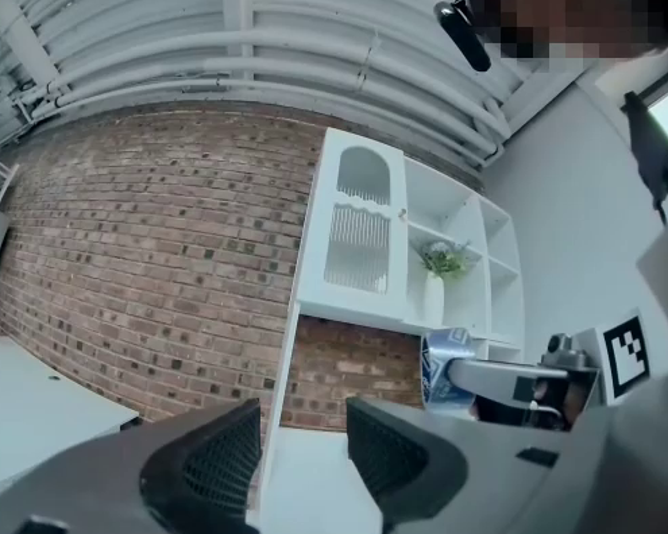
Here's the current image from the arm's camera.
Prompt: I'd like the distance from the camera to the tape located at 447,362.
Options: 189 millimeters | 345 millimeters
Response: 189 millimeters

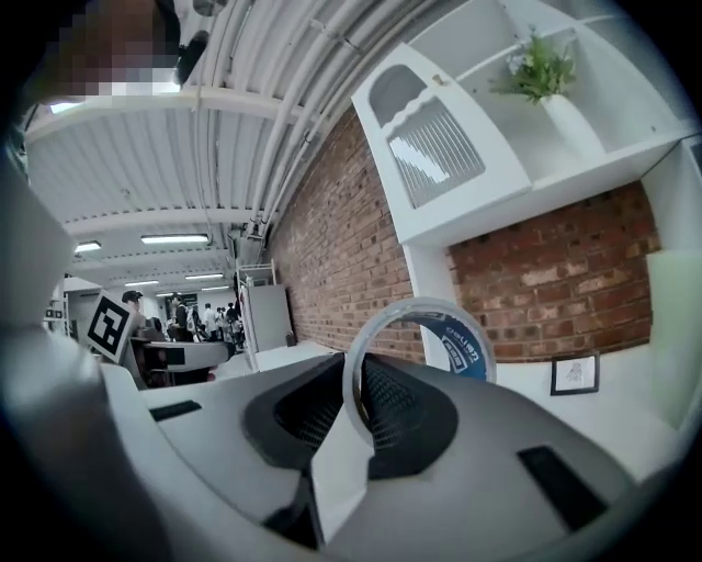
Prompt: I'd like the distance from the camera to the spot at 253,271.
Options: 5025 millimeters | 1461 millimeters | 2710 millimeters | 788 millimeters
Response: 2710 millimeters

